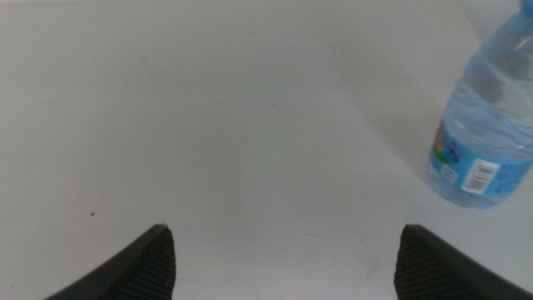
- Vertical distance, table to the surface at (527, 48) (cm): 13
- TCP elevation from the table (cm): 15
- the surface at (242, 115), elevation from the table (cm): 0
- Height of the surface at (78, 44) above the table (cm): 0
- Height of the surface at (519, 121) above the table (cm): 9
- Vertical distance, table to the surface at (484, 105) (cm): 9
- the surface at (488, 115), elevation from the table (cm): 9
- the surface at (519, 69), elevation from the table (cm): 12
